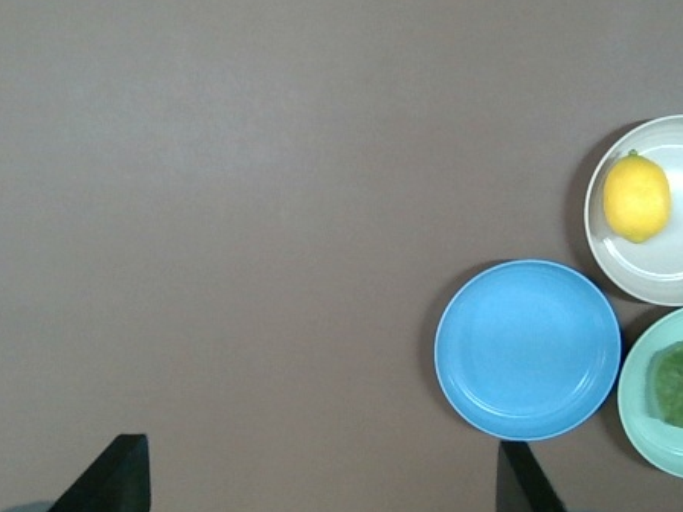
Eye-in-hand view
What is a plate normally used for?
Serving or holding food

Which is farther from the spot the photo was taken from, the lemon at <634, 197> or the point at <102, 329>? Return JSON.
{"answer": "point at <102, 329>"}

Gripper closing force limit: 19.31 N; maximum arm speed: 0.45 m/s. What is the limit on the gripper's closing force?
The gripper's closing force limit is 19.31 N.

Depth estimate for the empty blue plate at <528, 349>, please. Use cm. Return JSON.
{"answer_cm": 64.0}

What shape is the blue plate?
Round

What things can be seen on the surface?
Three dishes, a lemon and something leafy green

